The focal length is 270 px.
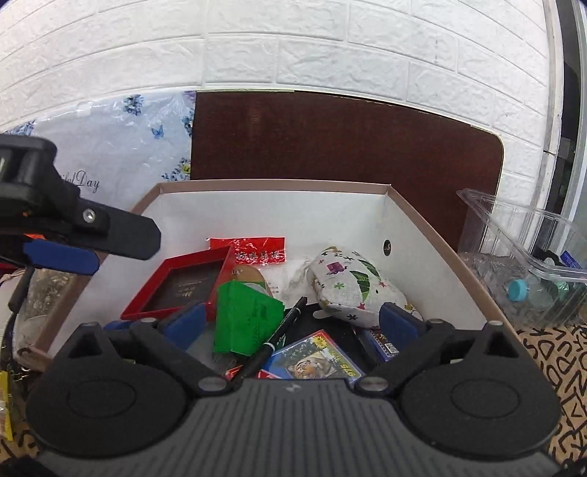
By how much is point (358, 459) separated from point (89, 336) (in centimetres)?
8.5

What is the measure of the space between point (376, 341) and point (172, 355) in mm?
203

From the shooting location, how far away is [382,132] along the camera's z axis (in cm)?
33.8

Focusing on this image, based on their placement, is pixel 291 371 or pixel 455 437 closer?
pixel 455 437

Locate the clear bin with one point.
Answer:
(514, 228)

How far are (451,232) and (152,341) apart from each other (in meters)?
0.447

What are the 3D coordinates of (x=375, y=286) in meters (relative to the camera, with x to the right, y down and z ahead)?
(0.074, 0.043, 0.240)

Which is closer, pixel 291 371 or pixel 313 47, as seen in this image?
pixel 291 371

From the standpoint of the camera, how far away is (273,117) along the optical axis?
12.81 inches

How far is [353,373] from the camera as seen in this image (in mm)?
182

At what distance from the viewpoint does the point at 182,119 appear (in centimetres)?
31.4

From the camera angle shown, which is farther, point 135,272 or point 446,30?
point 446,30

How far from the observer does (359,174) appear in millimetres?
361

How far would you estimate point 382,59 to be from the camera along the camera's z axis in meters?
0.327

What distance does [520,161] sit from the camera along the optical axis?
0.412 m

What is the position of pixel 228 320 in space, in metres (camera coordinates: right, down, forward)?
(-0.051, 0.063, 0.199)

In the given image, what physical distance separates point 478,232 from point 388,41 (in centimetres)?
31.8

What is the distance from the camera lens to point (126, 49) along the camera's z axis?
0.277 meters
